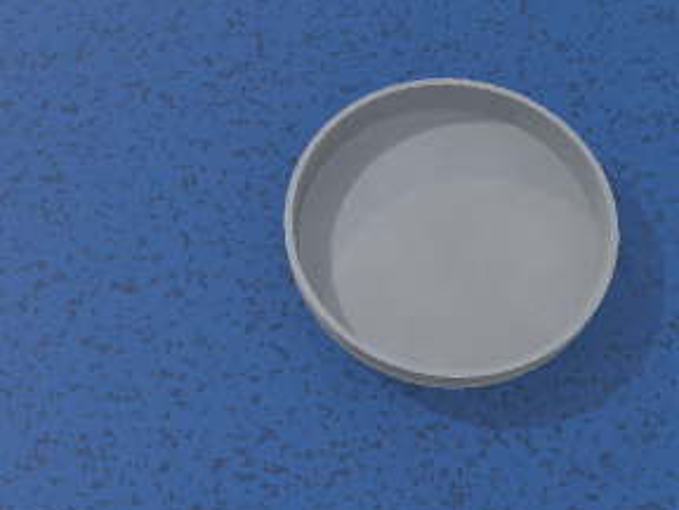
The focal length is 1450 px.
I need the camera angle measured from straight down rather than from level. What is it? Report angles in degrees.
25°

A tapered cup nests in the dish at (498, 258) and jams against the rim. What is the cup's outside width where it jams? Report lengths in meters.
0.059 m

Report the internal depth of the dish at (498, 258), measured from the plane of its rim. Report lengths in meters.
0.008 m

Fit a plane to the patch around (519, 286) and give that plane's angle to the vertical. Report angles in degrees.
90°

